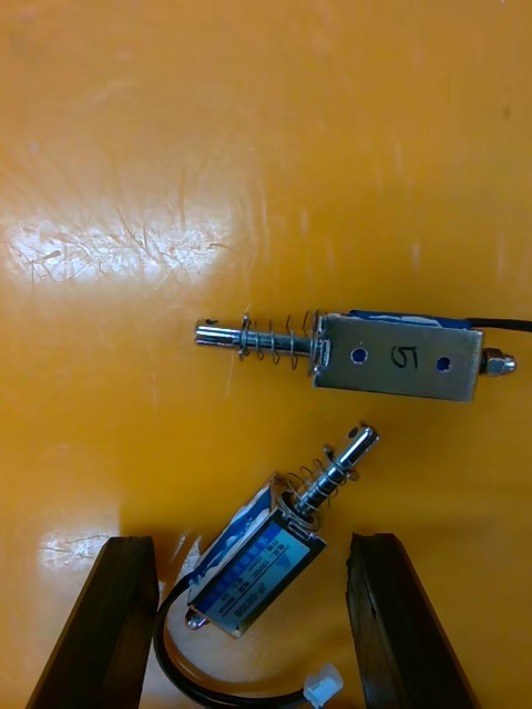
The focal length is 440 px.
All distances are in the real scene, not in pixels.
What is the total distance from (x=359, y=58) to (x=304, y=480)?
3.53 inches

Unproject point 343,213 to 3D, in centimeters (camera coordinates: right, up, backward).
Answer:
(1.8, 2.7, -9.0)

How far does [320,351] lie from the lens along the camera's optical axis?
8.0cm

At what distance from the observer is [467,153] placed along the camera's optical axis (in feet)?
0.288

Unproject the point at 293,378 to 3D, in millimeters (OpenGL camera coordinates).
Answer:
(8, -8, -96)

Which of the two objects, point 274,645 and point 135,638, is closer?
point 135,638

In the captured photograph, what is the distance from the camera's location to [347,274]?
0.303 ft

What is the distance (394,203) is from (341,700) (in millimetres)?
122

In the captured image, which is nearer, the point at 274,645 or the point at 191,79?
the point at 191,79

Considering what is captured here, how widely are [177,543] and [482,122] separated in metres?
0.114

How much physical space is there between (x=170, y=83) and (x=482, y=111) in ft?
0.207

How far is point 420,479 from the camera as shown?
99 mm

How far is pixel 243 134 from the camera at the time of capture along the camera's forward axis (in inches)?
3.49

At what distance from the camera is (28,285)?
9.5 cm

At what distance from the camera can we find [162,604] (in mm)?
106

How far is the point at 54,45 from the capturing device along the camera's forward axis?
3.43 inches
